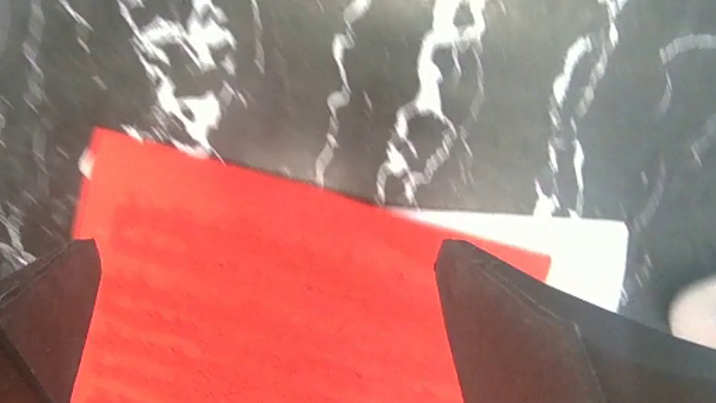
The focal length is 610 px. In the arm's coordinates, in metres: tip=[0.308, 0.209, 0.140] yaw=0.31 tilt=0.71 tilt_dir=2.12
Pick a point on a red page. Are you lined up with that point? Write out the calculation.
Red page: pixel (267, 388)
Spot straight below the gripper: (322, 164)
Error right in the picture: about -0.025 m
Error up in the picture: about -0.112 m
Picture right, in the arm's axes = (cos(yaw), sin(yaw)) = (cos(0.31), sin(0.31)) = (0.952, 0.305)
Picture up, in the arm's axes = (-sin(yaw), cos(yaw)) = (-0.305, 0.952)
Move = error right * picture right + error up * picture up = -0.025 * (0.952, 0.305) + (-0.112) * (-0.305, 0.952) = (0.010, -0.114) m
Target = tip + move = (0.308, 0.209) + (0.010, -0.114) = (0.318, 0.095) m
Distance to move = sqrt(0.010^2 + (-0.114)^2) = 0.114 m
Lined up (within 0.02 m)? 0.114 >= 0.02, so no
